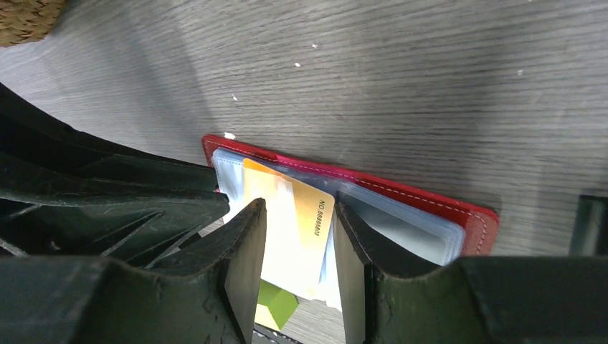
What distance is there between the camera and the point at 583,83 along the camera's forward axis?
8.5cm

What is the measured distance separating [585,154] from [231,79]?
0.468 ft

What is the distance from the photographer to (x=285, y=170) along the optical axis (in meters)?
0.159

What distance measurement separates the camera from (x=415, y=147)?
0.121 meters

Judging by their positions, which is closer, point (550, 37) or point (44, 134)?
point (550, 37)

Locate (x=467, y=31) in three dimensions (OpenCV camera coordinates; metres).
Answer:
(0.049, -0.043, 0.093)

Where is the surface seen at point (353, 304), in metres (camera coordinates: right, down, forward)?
(0.014, 0.038, 0.089)

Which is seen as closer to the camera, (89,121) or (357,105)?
(357,105)

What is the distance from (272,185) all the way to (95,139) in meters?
0.097

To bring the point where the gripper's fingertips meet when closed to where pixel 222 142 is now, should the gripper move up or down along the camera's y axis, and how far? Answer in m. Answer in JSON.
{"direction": "up", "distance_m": 0.034}

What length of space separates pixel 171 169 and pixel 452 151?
14.2 cm

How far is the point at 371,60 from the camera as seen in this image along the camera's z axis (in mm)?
113

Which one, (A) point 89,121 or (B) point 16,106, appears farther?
(A) point 89,121

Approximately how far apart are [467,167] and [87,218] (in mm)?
168

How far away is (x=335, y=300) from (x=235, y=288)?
11.4 centimetres

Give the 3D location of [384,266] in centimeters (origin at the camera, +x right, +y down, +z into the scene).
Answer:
(1.8, 2.2, 7.1)

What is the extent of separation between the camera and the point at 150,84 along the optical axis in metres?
0.194

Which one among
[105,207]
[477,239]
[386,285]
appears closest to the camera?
[386,285]

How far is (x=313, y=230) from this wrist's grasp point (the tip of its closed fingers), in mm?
19

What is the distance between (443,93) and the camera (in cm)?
10.5

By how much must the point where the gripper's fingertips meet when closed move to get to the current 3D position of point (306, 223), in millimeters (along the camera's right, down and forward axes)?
(3, 10, 13)

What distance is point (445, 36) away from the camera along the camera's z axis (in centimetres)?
9.7

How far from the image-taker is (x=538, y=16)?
0.083 meters

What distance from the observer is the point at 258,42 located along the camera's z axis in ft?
0.444

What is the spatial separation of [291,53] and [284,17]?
0.045ft

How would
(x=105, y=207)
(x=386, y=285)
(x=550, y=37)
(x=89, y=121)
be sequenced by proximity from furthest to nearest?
(x=89, y=121)
(x=105, y=207)
(x=550, y=37)
(x=386, y=285)

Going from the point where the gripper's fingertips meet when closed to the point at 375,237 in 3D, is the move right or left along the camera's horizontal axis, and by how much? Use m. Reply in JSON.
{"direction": "right", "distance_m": 0.025}
